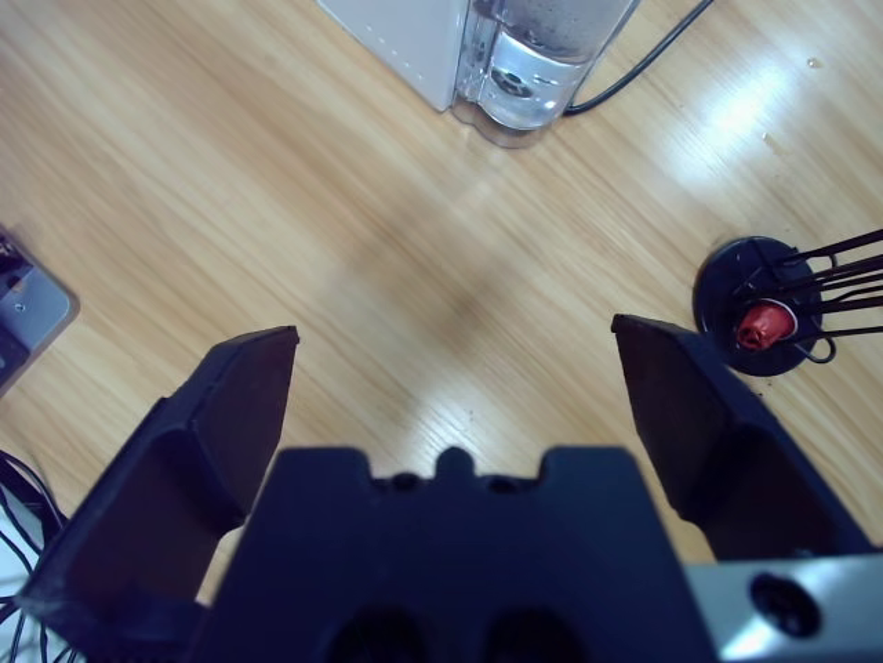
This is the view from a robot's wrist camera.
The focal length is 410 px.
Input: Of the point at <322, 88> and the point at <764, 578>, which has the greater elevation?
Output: It's the point at <764, 578>.
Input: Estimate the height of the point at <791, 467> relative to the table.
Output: Its height is 0.235m.
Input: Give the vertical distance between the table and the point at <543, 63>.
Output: Its height is 0.086m.
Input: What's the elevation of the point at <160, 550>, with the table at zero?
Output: Its height is 0.218m.
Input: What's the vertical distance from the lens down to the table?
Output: It's 0.295m up.
